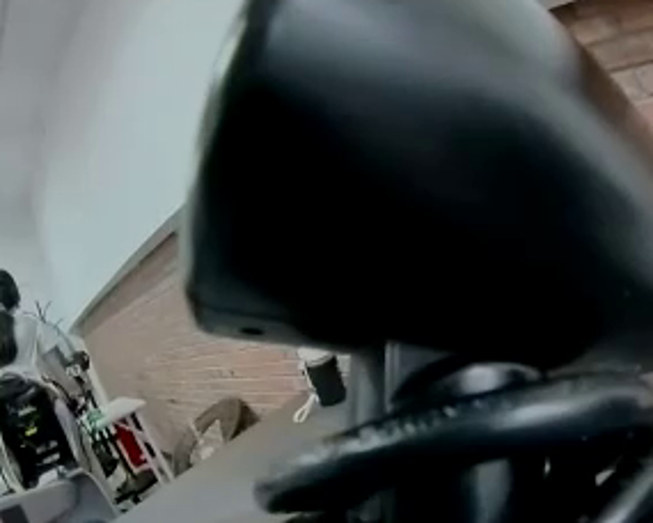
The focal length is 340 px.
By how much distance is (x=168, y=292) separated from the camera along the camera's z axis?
1.727 m

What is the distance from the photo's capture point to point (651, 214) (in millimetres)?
58

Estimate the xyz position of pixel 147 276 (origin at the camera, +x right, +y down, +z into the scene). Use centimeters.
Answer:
(-96.9, 5.8, 186.6)

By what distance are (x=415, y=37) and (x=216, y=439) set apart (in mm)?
1690

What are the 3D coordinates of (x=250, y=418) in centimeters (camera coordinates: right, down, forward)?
(-35.0, 66.1, 141.8)

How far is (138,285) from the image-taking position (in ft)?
6.543

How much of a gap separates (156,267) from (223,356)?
2.023 ft

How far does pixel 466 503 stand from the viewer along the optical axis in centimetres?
5.1

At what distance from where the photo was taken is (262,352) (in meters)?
1.288

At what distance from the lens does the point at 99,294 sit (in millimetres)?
2353

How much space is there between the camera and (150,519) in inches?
21.28

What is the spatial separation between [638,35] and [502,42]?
0.717 meters

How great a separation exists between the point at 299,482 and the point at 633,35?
0.784 m

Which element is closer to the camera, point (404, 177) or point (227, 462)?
point (404, 177)

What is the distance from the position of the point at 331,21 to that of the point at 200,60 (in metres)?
1.170

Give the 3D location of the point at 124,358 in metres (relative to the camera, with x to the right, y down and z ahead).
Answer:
(-1.623, 0.704, 2.604)

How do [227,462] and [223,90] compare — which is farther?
[227,462]

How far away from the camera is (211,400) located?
1696 millimetres

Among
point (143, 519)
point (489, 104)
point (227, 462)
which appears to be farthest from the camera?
point (227, 462)

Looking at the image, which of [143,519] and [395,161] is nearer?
[395,161]

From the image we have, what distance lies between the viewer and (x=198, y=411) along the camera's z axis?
1867 mm

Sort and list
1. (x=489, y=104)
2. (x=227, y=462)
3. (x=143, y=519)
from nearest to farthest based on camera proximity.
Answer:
(x=489, y=104) < (x=143, y=519) < (x=227, y=462)

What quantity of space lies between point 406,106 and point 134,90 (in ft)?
5.427
